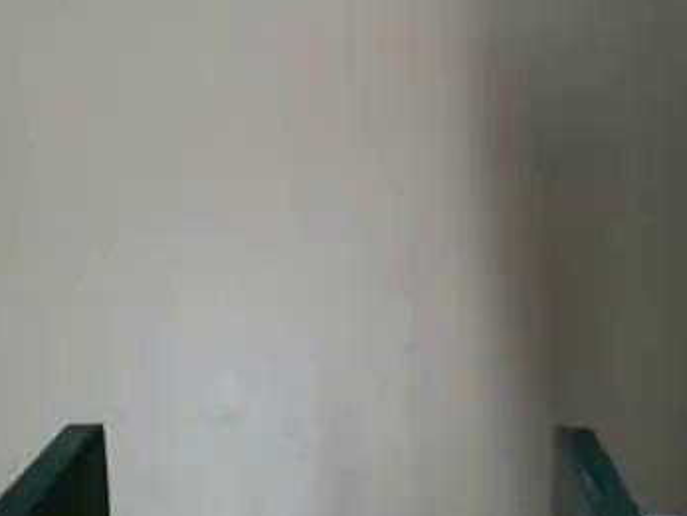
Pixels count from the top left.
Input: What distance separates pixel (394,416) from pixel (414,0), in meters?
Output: 0.335 m.
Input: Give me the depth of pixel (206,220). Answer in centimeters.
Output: 62.8 cm.
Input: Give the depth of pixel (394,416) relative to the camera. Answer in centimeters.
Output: 62.5 cm.
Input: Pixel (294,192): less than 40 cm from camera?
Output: No.
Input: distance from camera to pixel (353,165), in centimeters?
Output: 61.6 cm.
